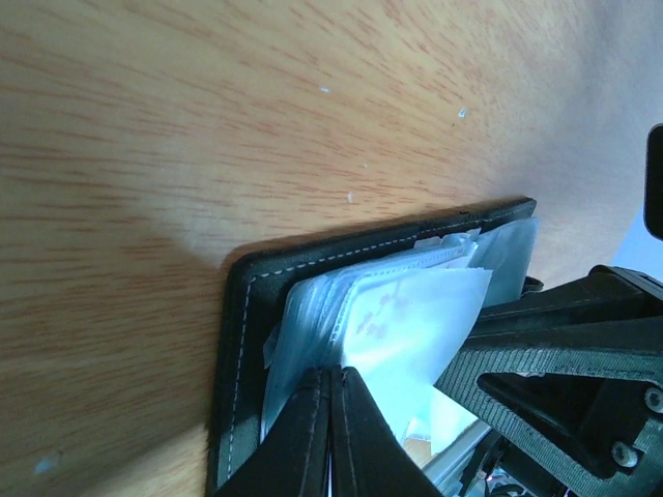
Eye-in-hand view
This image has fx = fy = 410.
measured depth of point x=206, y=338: 8 cm
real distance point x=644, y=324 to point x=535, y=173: 7 cm
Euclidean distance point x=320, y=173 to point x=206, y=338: 4 cm
